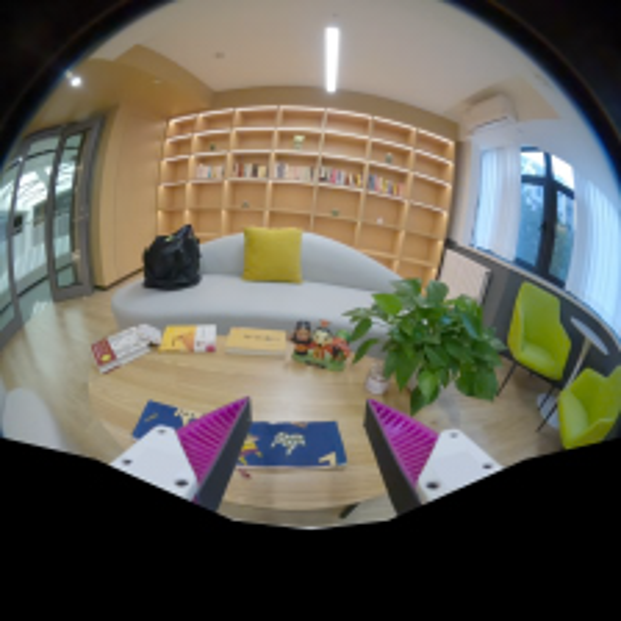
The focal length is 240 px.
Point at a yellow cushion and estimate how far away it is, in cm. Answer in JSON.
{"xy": [273, 256], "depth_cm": 158.4}
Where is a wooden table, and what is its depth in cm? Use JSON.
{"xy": [306, 489], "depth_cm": 38.5}
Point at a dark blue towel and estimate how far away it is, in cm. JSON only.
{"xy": [278, 442], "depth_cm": 48.0}
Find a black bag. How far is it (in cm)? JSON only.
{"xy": [173, 261], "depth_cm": 120.8}
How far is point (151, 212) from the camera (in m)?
2.477
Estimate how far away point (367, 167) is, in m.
2.488
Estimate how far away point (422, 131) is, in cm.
214.0
